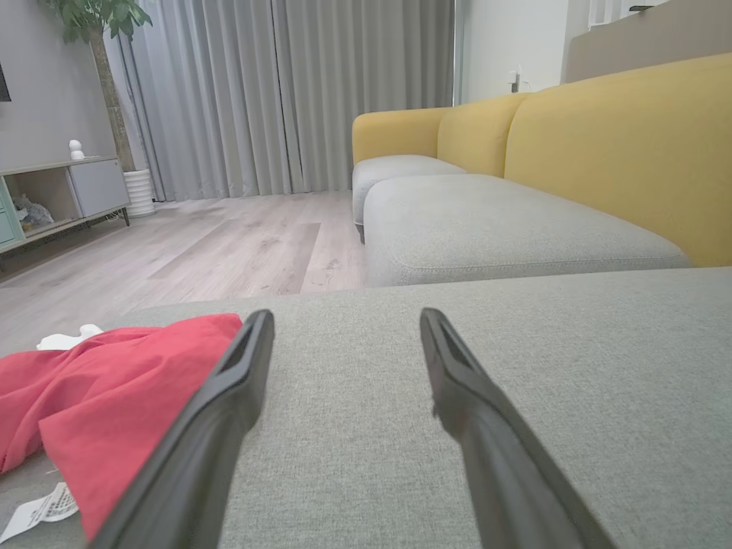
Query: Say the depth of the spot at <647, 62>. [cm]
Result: 125.0 centimetres.
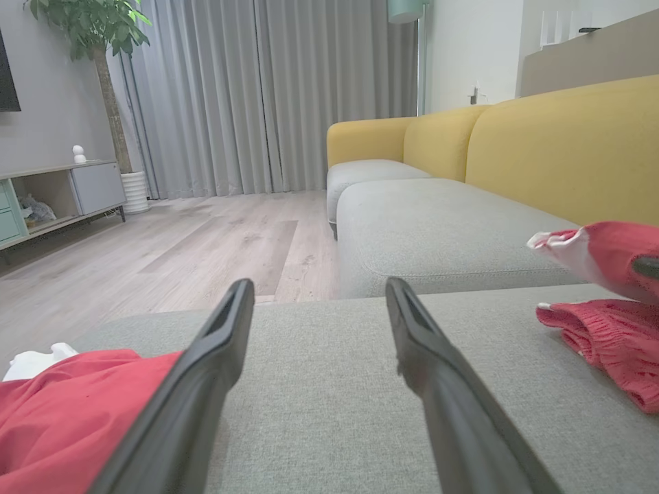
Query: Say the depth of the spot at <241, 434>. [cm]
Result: 23.3 centimetres.
